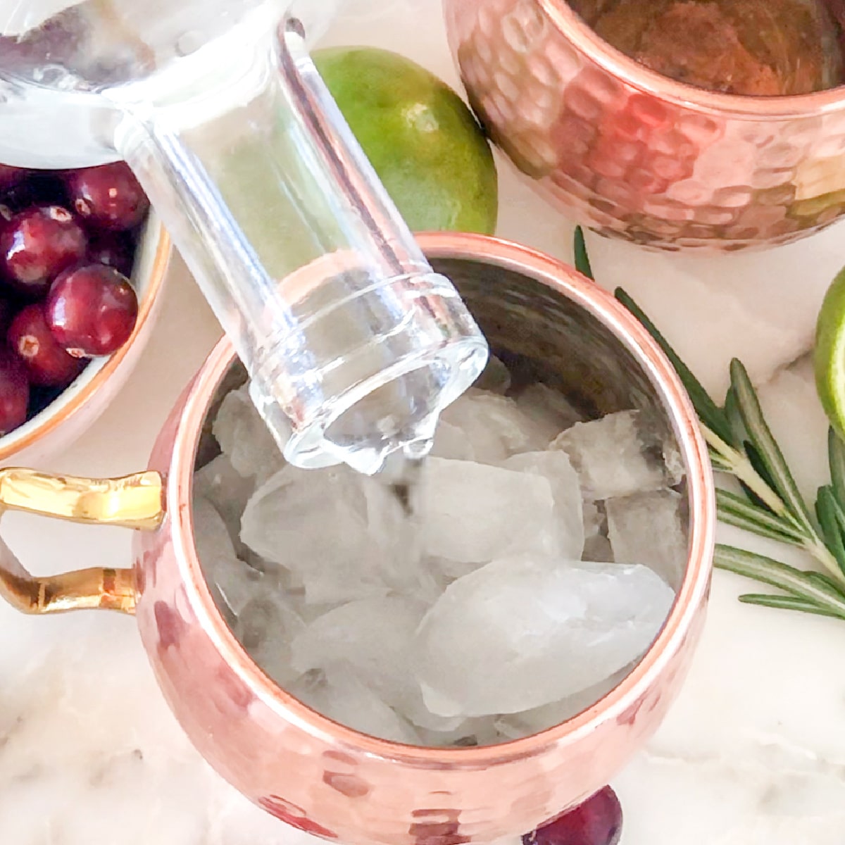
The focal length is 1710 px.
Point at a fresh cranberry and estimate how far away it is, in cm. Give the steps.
Position in the image: (91, 310)
Opposite edges: (64, 347), (119, 273)
Span in pixels = √((119 − 64)² + (347 − 273)²) = 92 px
Physical span ≈ 1.6 cm
Distance from the camera = focal length × physical span ÷ span in pixels = 1710 × 1.6 ÷ 92 = 29.7 cm
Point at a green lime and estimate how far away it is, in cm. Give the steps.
Position in the image: (415, 139)
Opposite edges: (342, 49), (491, 233)
Span in pixels = √((491 − 342)² + (233 − 49)²) = 237 px
Physical span ≈ 4.4 cm
Distance from the camera = focal length × physical span ÷ span in pixels = 1710 × 4.4 ÷ 237 = 31.7 cm
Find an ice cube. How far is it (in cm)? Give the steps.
Position in the image: (535, 634)
Opposite edges: (415, 669), (672, 593)
Span in pixels = √((672 − 415)² + (669 − 593)²) = 268 px
Physical span ≈ 4.2 cm
Distance from the camera = focal length × physical span ÷ span in pixels = 1710 × 4.2 ÷ 268 = 26.8 cm
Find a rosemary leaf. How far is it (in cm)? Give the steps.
Position in the image: (766, 444)
Opposite edges: (731, 362), (810, 531)
Span in pixels = √((810 − 731)² + (531 − 362)²) = 187 px
Physical span ≈ 3.7 cm
Distance from the camera = focal length × physical span ÷ span in pixels = 1710 × 3.7 ÷ 187 = 33.8 cm
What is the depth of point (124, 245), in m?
0.317
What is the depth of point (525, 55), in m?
0.288
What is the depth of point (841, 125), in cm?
28.1
